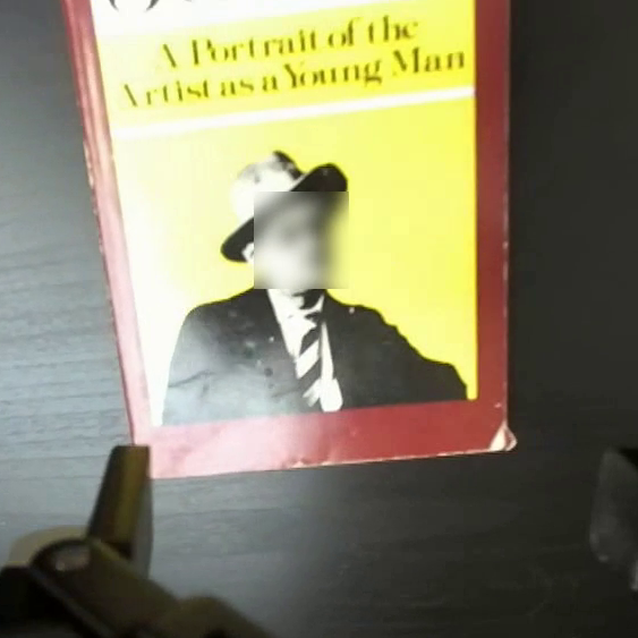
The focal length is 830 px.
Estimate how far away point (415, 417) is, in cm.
23.5
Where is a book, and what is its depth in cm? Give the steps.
Pixel: (368, 95)
Edges: (100, 229), (506, 222)
Size in pixels = √((506 − 100)² + (229 − 222)²) = 406 px
Real size ≈ 10.7 cm
Depth = focal length × real size / size in pixels = 830 × 10.7 / 406 = 21.9 cm
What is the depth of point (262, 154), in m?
0.211
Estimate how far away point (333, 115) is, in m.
0.208
